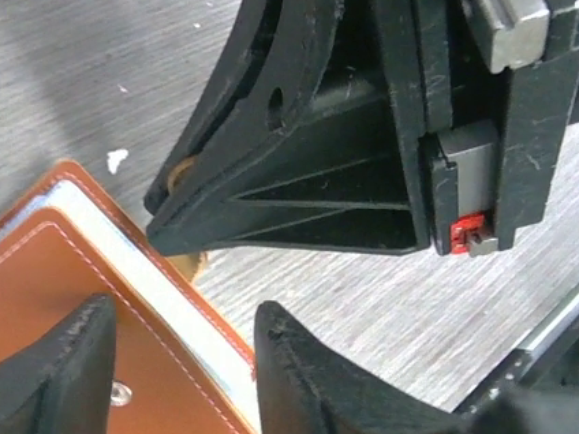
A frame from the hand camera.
> Please report the distance between the lens and point 525,367. Report lengths in inches. A rough figure will do. Don't use digits.
Fourteen inches
> Please report the distance between the lens and point 331,373. Report lengths in inches. A rough figure will do. Don't use digits.
Four inches
> Please report the distance between the lens and point 146,178. Report lengths in inches. A rough figure will do. Don't use digits.
Nine inches
> Please report the distance between the lens and point 332,88. Report lengths in inches. A rough figure will do. Don't use digits.
Five inches
> Please report the distance between the lens and point 563,23. Report lengths in inches. A rough figure will do. Don't use digits.
Three inches
